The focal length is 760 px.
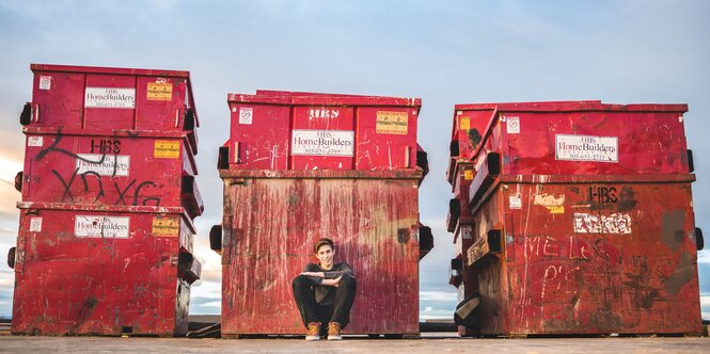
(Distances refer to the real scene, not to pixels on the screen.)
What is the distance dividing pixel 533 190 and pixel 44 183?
5052 mm

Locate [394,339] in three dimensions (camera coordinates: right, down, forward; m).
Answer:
(0.36, 1.50, 7.01)

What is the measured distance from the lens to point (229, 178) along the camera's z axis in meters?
7.50

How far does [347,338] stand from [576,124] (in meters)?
3.16

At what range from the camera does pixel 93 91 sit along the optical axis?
821 centimetres

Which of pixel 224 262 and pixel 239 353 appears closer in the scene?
pixel 239 353

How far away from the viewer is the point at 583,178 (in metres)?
7.44

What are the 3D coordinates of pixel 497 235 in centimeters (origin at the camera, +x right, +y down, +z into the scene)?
(140, 57, 749)

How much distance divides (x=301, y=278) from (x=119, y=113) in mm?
2879

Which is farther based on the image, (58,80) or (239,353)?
(58,80)

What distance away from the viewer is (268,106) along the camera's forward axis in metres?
7.66

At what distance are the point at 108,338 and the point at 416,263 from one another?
3.05m

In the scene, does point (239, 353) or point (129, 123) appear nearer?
point (239, 353)

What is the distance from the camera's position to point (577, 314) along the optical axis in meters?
7.22

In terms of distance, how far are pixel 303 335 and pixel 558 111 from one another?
3.38 meters

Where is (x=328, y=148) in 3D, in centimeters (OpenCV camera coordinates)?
(-27, -29, 767)

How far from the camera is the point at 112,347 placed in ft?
18.2

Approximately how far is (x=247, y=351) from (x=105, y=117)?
4.08m

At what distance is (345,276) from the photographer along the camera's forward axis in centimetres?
702

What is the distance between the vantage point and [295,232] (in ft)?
24.4

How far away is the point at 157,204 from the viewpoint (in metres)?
8.01
